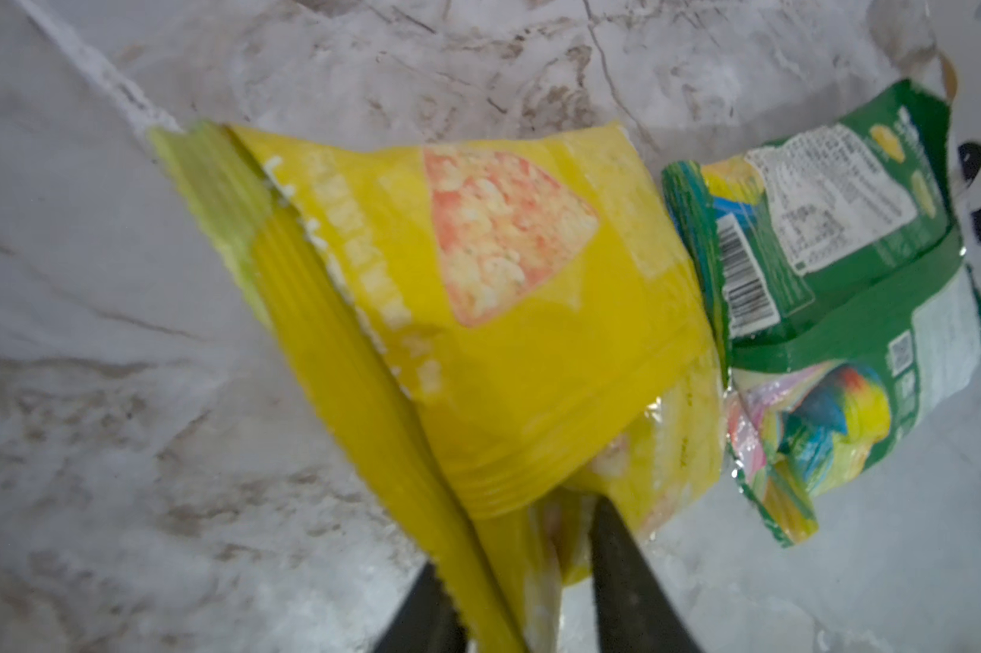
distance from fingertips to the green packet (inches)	4.7
